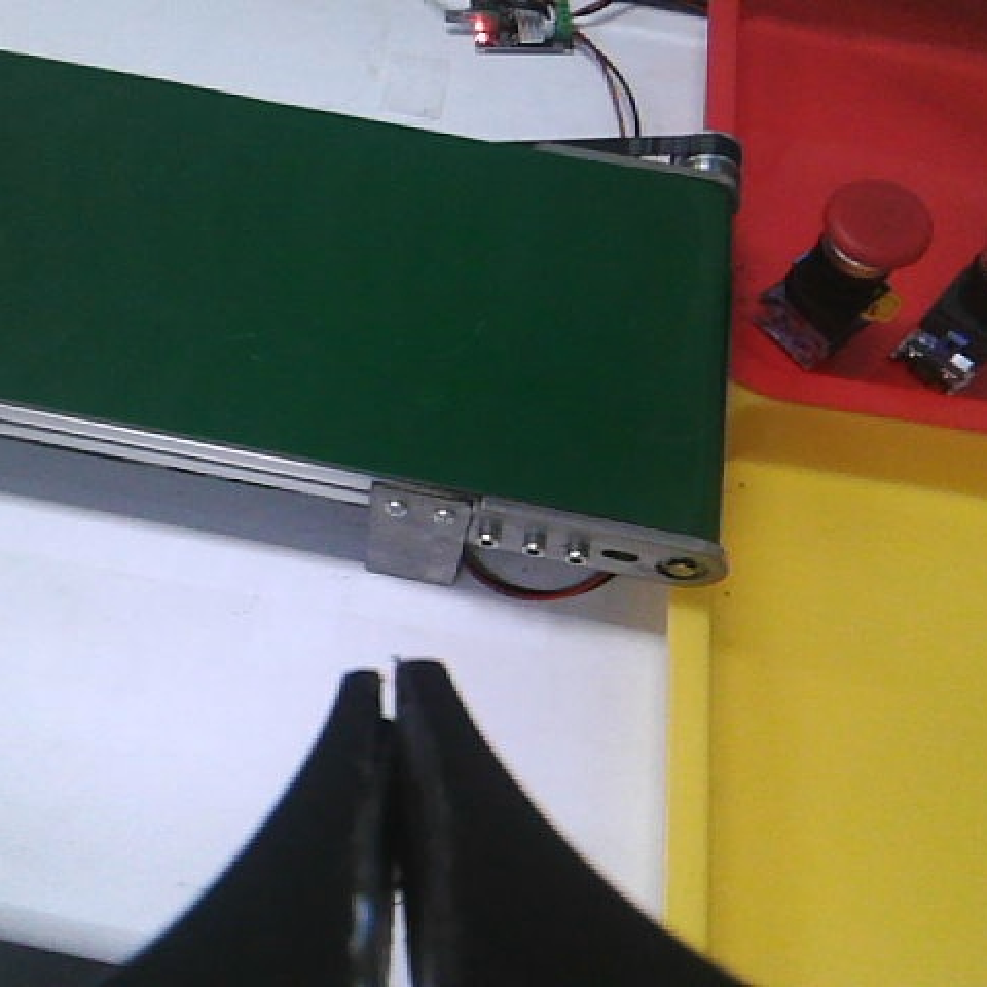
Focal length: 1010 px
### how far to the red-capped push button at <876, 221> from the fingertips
32.4 centimetres

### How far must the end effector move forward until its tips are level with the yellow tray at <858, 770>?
19.7 centimetres

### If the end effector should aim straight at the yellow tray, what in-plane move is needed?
Right 15.9 centimetres, down 15.0 centimetres

